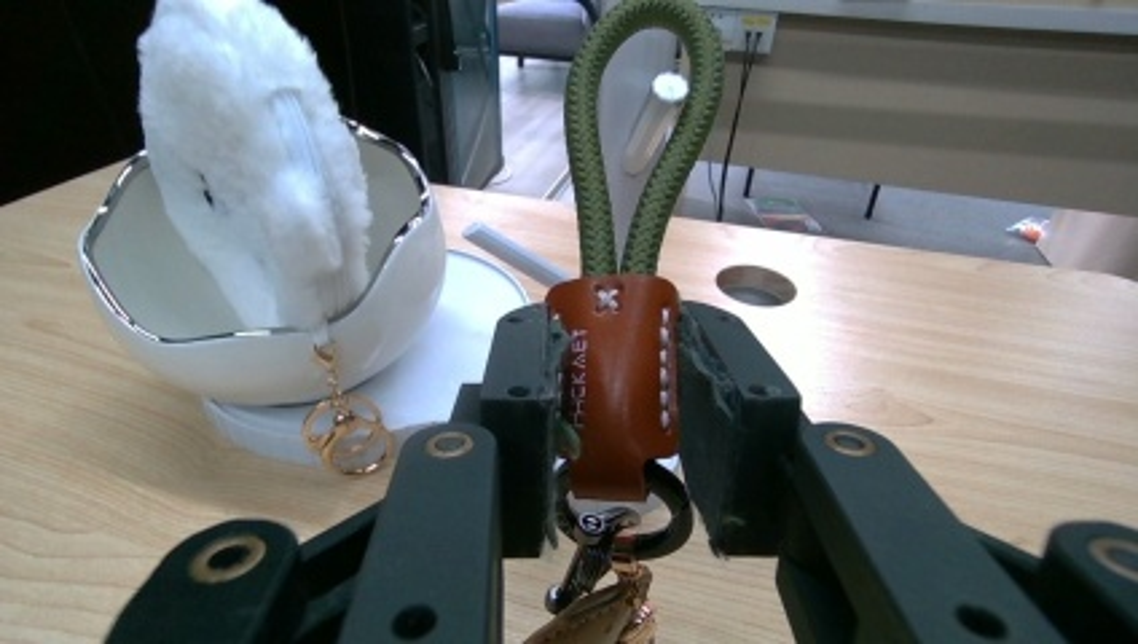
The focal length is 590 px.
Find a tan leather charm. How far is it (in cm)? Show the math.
Position in the image: (618, 309)
Edge pixels: (613, 275), (613, 497)
Size in pixels = 497 − 275 = 222 px
True size ≈ 3.5 cm
Depth = focal length × true size ÷ size in pixels = 590 × 3.5 ÷ 222 = 9.3 cm
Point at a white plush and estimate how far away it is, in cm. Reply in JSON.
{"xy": [250, 143], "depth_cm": 17.1}
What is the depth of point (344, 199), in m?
0.185
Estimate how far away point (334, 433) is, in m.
0.225
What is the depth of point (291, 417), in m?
0.248
